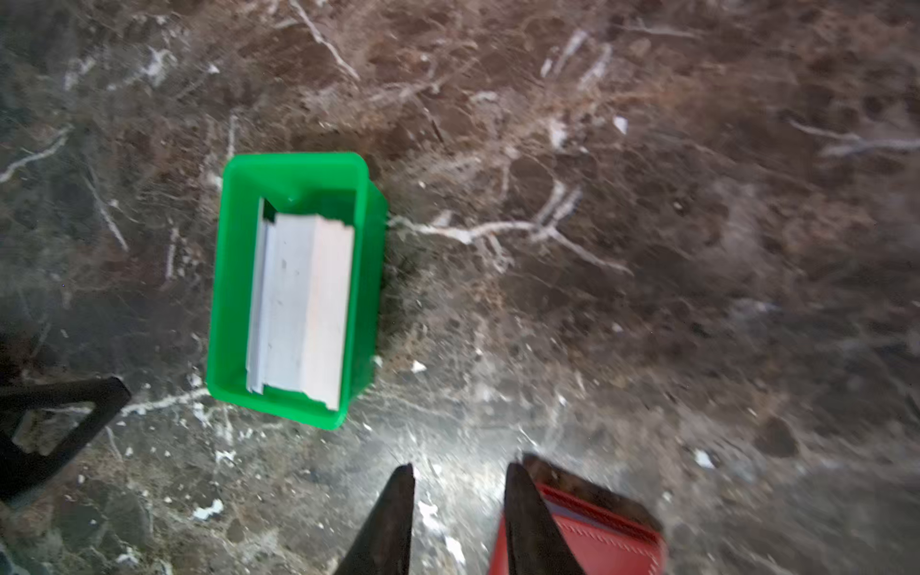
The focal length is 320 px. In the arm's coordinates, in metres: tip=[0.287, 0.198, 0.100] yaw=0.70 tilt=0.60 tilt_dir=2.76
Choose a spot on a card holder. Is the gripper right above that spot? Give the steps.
Card holder: at (598, 542)
Spot straight below the gripper: (502, 404)
Error right in the picture ≈ 0.046 m
Error up in the picture ≈ -0.054 m
Picture right, in the arm's axes = (cos(yaw), sin(yaw)) = (cos(0.70), sin(0.70)) = (0.765, 0.644)
Picture up, in the arm's axes = (-sin(yaw), cos(yaw)) = (-0.644, 0.765)
Move = error right × picture right + error up × picture up = 0.046 × (0.765, 0.644) + (-0.054) × (-0.644, 0.765) = (0.070, -0.012) m
Target = tip + move = (0.287, 0.198) + (0.070, -0.012) = (0.357, 0.186) m
Length of the move = √(0.070² + (-0.012)²) = 0.071 m
Lined up (within 0.02 m)? 0.071 ≥ 0.02, so no
